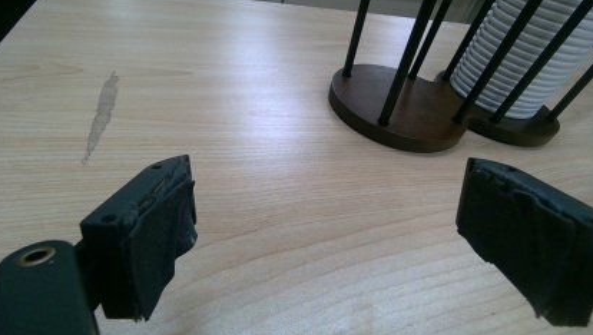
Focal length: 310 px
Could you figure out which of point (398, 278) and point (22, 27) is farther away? point (22, 27)
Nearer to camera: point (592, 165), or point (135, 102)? point (135, 102)
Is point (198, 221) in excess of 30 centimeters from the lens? no
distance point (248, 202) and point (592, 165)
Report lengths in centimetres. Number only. 27.1
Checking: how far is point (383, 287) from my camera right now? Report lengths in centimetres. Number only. 13.3
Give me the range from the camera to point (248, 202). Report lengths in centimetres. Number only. 15.3
